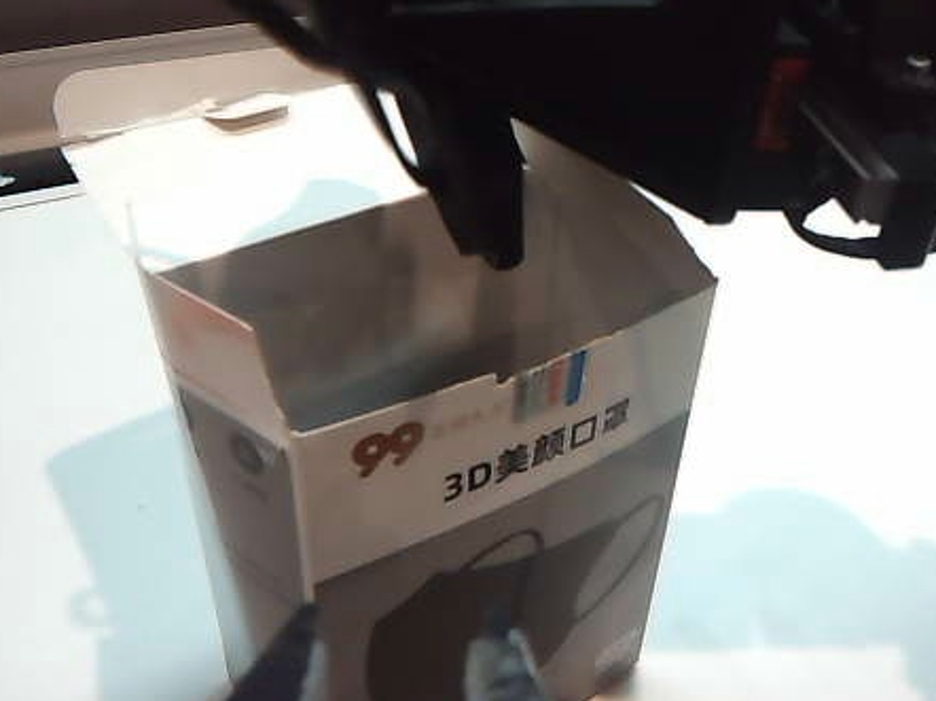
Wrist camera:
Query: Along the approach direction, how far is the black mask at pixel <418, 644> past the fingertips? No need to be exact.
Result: 11 centimeters
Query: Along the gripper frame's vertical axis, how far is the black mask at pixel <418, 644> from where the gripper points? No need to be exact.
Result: 13 centimeters down
